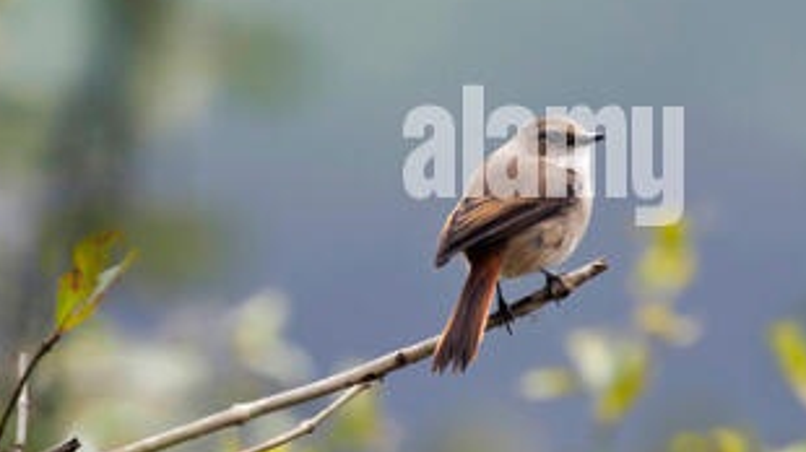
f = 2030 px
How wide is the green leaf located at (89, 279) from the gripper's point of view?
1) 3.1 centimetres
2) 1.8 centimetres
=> 2
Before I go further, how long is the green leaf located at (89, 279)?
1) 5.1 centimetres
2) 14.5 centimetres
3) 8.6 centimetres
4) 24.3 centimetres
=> 1
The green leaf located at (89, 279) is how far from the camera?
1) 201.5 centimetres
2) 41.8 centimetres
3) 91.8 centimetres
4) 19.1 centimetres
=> 3
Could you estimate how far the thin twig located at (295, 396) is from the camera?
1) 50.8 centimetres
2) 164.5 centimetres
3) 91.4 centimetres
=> 3
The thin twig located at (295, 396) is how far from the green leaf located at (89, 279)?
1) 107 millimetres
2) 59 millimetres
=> 1
